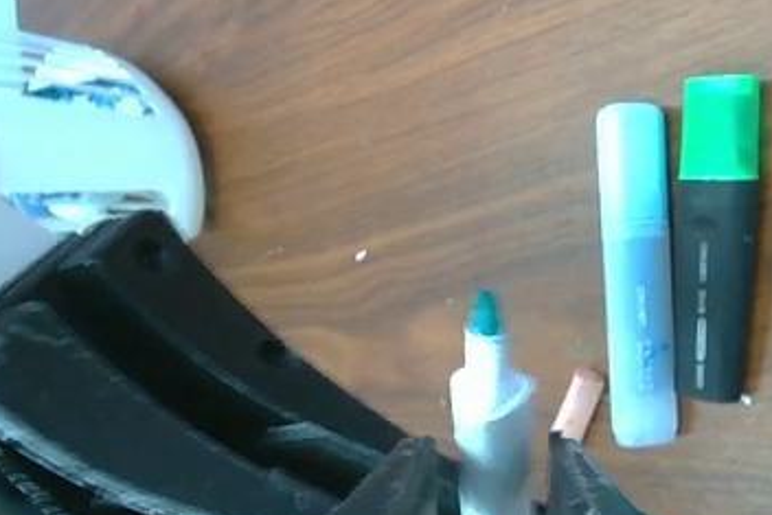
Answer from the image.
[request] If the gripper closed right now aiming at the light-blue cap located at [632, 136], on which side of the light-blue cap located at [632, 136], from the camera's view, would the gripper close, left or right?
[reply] left
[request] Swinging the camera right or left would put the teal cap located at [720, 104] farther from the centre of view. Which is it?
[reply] left
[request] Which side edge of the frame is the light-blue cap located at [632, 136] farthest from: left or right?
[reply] left
